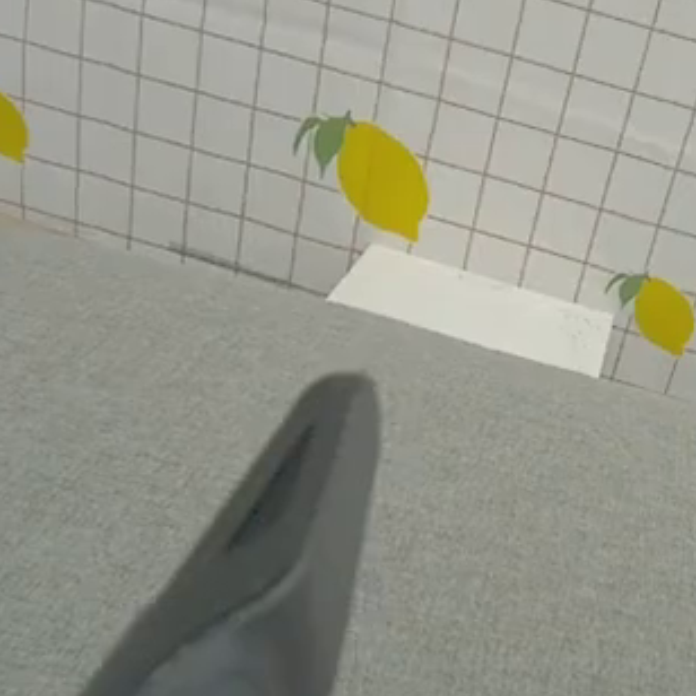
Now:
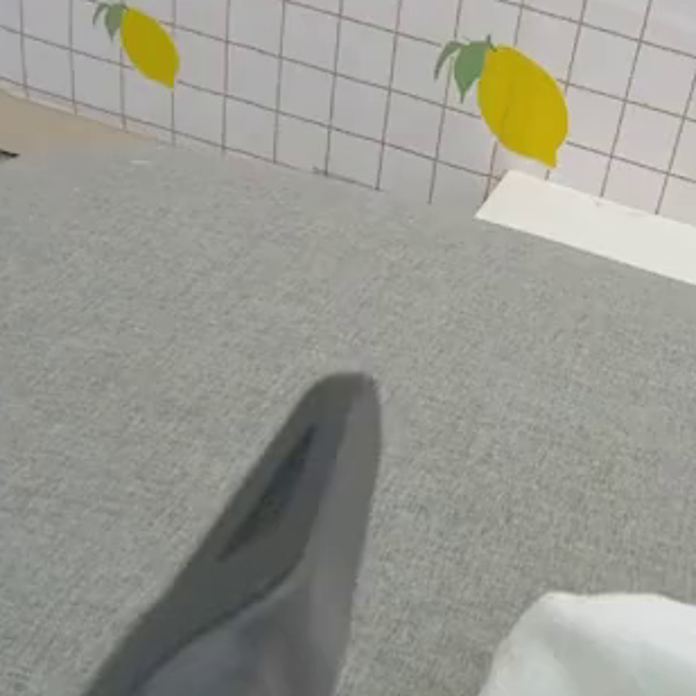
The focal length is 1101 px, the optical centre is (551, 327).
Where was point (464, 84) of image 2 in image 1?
[323, 159]
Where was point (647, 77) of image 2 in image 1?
[506, 153]
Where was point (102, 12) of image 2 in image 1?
out of view
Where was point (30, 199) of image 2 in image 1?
out of view
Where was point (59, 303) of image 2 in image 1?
out of view
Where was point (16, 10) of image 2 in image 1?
out of view
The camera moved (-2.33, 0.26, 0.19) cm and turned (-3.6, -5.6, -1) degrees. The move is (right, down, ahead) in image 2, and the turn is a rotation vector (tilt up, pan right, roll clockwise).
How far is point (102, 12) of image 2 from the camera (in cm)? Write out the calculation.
In image 1: out of view, so can't triangulate
Estimated depth ≈ 95.3 cm
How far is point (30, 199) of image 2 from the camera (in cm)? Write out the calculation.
In image 1: out of view, so can't triangulate
Estimated depth ≈ 39.0 cm
